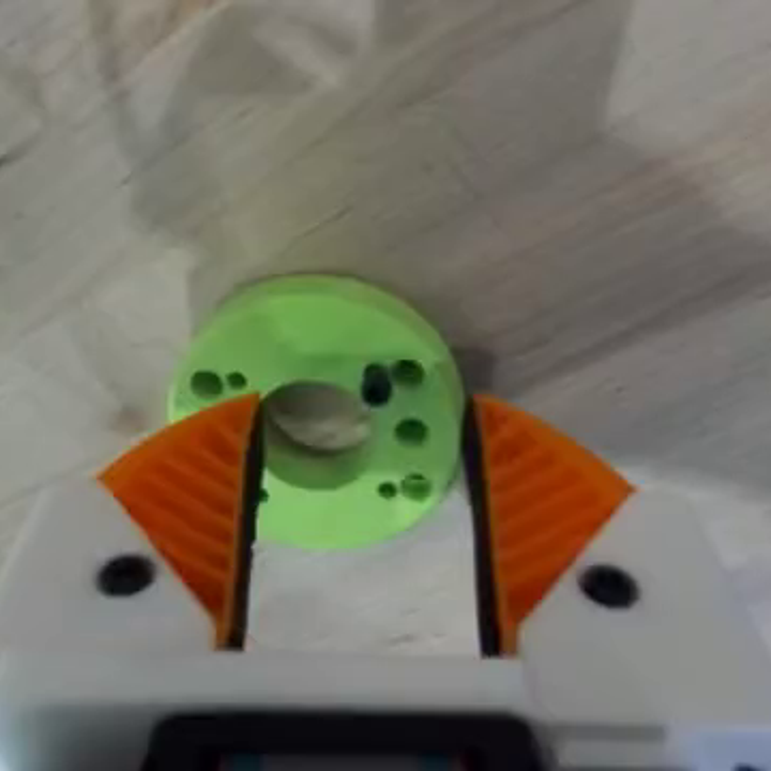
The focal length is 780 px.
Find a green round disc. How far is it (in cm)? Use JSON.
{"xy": [320, 335], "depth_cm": 21.0}
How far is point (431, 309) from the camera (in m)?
0.224
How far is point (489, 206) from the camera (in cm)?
20.9
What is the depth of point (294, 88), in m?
0.199
